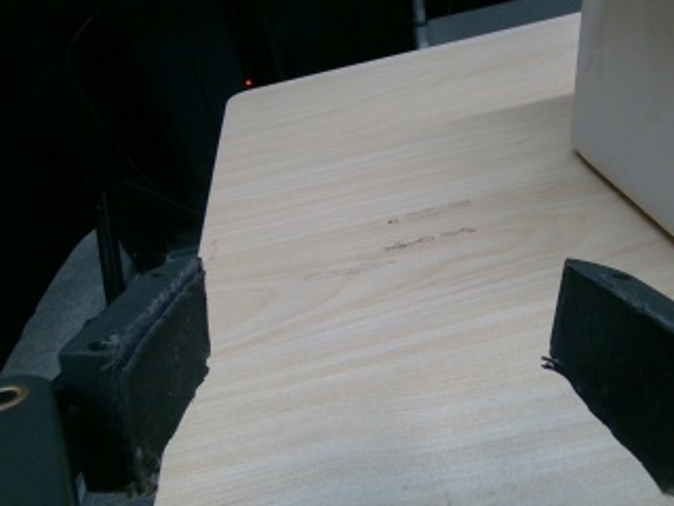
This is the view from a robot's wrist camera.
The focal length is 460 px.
Looking through the camera, the spot at pixel <135, 254> is about 1136 millimetres away.
The spot at pixel <647, 176> appears at a camera distance of 232 millimetres.
Looking through the camera, the spot at pixel <586, 296> is about 91 millimetres away.
